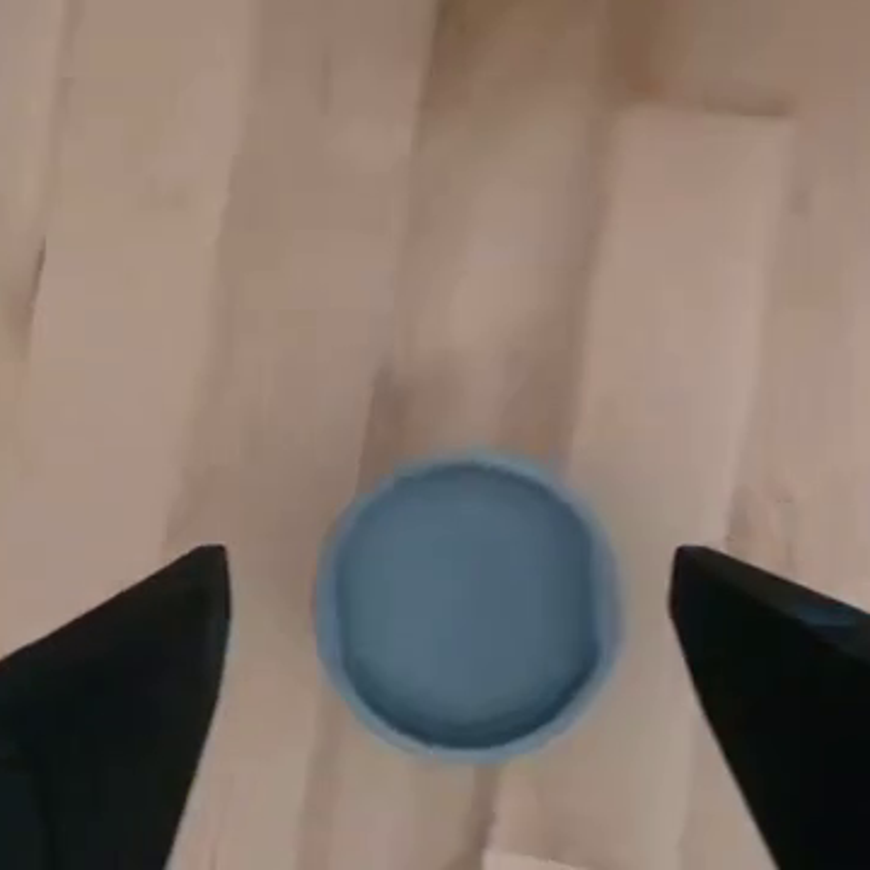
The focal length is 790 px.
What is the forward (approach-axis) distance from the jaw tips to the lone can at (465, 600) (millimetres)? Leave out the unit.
41
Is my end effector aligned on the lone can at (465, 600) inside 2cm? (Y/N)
N.
